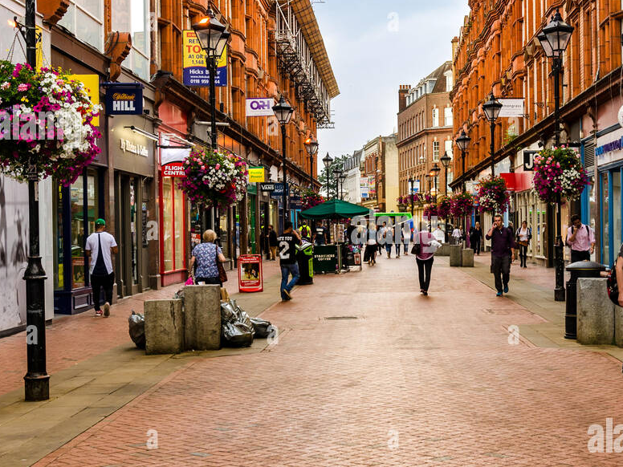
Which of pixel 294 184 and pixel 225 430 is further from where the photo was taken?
pixel 294 184

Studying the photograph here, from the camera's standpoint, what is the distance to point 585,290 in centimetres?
1369

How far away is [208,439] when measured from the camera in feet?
25.9

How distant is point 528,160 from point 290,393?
96.3 feet

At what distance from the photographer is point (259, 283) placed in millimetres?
26401

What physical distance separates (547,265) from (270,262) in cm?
1568

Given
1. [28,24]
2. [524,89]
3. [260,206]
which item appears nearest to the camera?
[28,24]

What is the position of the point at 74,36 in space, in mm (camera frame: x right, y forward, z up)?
(-4870, 20670, 4058)

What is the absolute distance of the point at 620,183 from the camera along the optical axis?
94.7ft

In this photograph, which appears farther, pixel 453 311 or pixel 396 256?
pixel 396 256

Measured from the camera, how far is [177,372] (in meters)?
11.8

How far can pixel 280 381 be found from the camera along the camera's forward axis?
10.8 meters

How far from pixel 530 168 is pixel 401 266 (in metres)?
19.7

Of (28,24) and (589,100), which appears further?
(589,100)

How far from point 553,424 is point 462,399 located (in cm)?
138

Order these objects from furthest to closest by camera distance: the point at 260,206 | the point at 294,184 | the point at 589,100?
the point at 294,184, the point at 260,206, the point at 589,100

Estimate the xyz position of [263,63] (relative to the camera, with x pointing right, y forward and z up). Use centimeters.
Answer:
(-267, 5589, 963)

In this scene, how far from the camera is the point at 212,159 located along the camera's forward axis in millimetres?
25127

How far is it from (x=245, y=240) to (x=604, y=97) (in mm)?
22051

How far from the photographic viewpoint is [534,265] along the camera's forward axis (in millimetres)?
41982

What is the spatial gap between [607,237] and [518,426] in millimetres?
24445

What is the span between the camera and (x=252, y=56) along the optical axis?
50145mm

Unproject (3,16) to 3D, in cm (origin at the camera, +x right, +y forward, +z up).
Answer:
(-496, 1633, 351)
